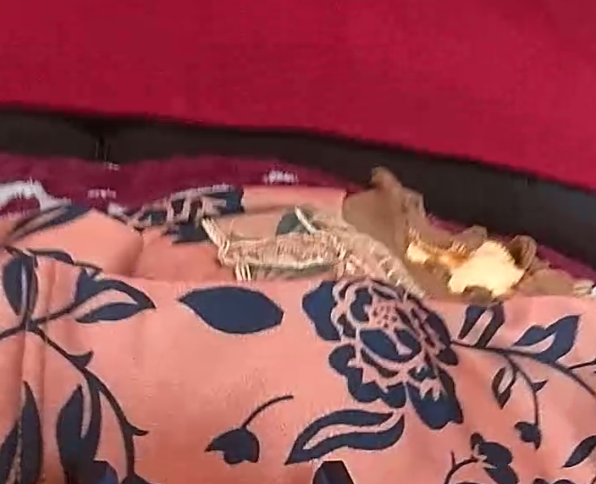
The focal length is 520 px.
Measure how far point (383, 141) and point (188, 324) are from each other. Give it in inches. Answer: 10.1
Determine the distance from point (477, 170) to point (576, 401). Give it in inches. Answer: 8.9
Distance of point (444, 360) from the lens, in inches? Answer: 6.8
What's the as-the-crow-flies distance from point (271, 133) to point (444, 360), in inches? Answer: 8.5
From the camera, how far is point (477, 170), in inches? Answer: 14.6
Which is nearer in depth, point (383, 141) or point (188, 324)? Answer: point (188, 324)
